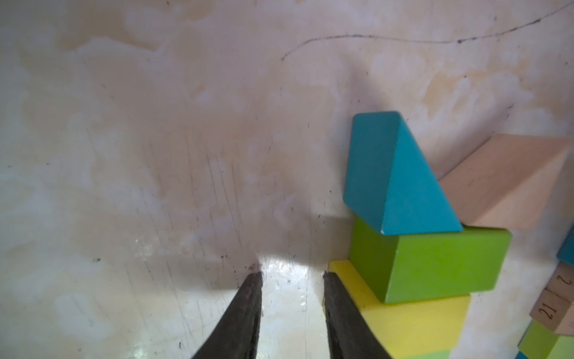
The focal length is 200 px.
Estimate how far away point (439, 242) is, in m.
0.081
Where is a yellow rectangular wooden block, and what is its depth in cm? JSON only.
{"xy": [415, 328], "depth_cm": 8.9}
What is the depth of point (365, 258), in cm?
9.4
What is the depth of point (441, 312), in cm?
9.0
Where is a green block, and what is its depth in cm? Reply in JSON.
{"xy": [429, 266], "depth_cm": 8.2}
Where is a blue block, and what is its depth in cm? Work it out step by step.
Position in the image: (395, 196)
Edge pixels: (348, 205), (427, 162)
Span in pixels = √((427 − 348)² + (205 − 162)²) = 90 px
Actual span ≈ 3.5 cm
Distance = focal length × actual span ÷ span in pixels = 200 × 3.5 ÷ 90 = 7.8 cm
